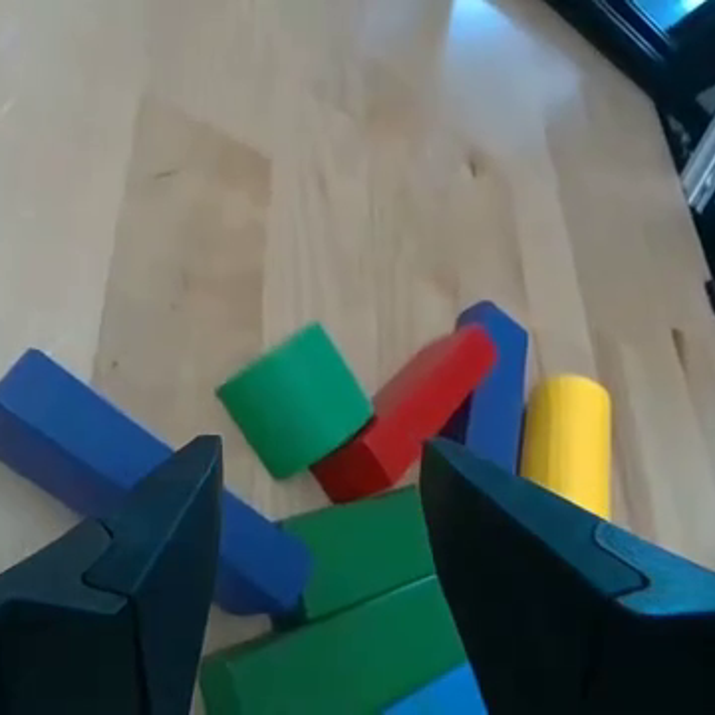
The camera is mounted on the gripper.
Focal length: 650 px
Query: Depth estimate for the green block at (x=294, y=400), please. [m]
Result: I'd estimate 0.17 metres.
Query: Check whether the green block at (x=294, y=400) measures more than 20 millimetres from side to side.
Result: Yep.
